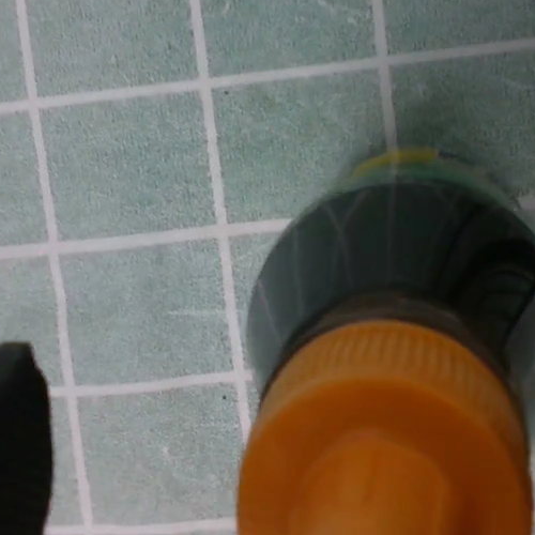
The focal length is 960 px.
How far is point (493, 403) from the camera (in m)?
0.099
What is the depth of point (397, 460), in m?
0.092
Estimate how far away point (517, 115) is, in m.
0.243
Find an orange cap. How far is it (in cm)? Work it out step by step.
Pixel: (385, 452)
Opposite edges: (251, 432), (523, 432)
Apparent size = 523 - 251 = 272 px
Actual size ≈ 2.8 cm
Depth = focal length * actual size / apparent size = 960 * 2.8 / 272 = 9.9 cm
